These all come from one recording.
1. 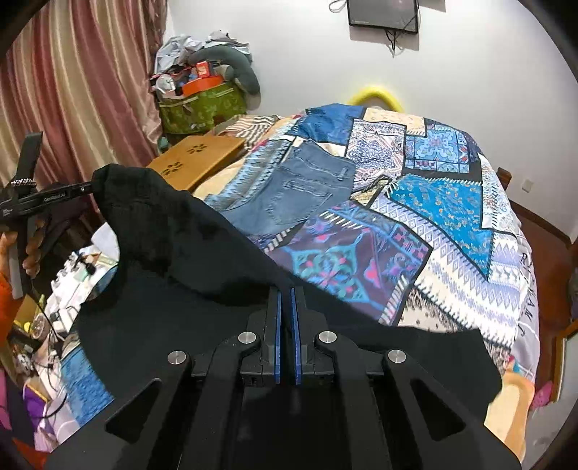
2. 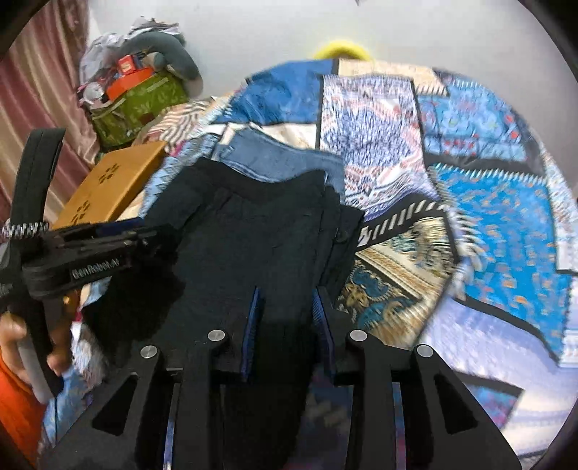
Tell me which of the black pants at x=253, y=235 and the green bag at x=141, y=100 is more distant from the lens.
The green bag
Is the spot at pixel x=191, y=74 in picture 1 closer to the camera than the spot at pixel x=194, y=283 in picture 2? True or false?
False
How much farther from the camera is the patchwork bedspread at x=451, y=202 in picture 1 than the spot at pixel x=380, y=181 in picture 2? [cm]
10.4 cm
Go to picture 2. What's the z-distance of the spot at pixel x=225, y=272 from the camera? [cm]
Around 14.9 cm
